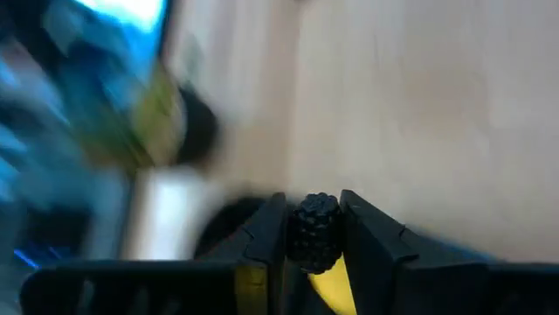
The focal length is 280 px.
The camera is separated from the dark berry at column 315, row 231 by 9 cm.
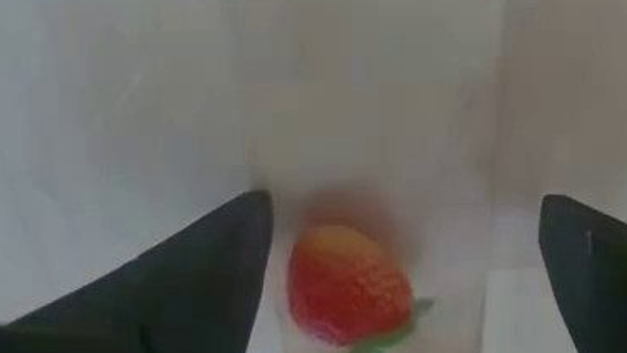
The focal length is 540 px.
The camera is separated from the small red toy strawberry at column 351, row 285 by 10 cm.
